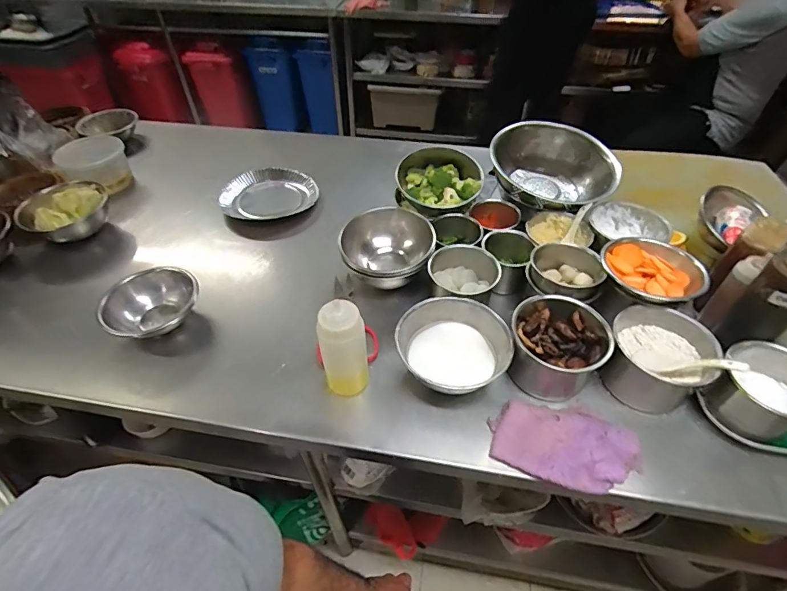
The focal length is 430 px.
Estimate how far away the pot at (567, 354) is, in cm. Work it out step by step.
Edge pixels: (514, 345), (615, 345)
True size: about 15.6 cm
Size in pixels = 615 - 514 = 101 px
Depth = focal length * true size / size in pixels = 430 * 15.6 / 101 = 66.4 cm
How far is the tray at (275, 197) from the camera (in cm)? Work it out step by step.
Edge pixels: (218, 202), (318, 187)
True size: about 23.9 cm
Size in pixels = sqrt((318 - 218)^2 + (202 - 187)^2) = 101 px
Depth = focal length * true size / size in pixels = 430 * 23.9 / 101 = 101.8 cm
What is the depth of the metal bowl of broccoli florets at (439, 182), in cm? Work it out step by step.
Edge pixels: (395, 177), (484, 177)
True size: about 18.7 cm
Size in pixels = 484 - 395 = 89 px
Depth = focal length * true size / size in pixels = 430 * 18.7 / 89 = 90.3 cm
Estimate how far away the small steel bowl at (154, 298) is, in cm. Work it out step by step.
Edge pixels: (96, 316), (199, 290)
True size: about 18.5 cm
Size in pixels = sqrt((199 - 96)^2 + (316 - 290)^2) = 106 px
Depth = focal length * true size / size in pixels = 430 * 18.5 / 106 = 75.0 cm
